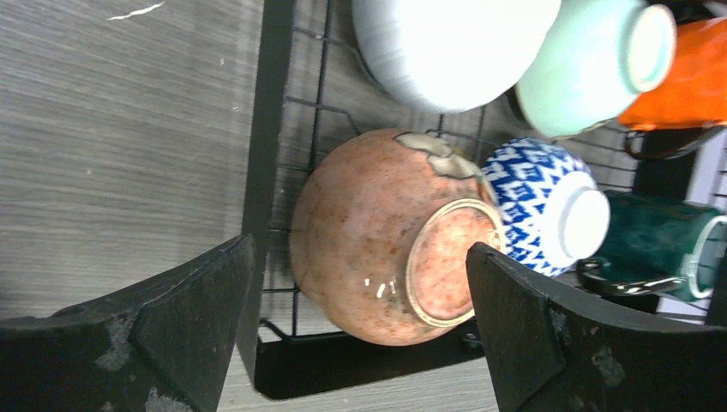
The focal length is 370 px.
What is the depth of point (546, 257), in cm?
25.4
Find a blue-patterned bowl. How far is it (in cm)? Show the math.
Location: (554, 205)
Opposite edges: (530, 137), (570, 267)
Size in pixels = √((570 - 530)² + (267 - 137)²) = 136 px
Physical size ≈ 9.8 cm
Distance = focal length × physical size / size in pixels = 370 × 9.8 / 136 = 26.7 cm
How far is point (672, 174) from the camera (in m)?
0.36
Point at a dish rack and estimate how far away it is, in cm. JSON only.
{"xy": [303, 360], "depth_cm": 20.6}
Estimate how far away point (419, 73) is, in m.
0.20
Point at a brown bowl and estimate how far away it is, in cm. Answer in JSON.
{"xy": [394, 212], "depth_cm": 17.0}
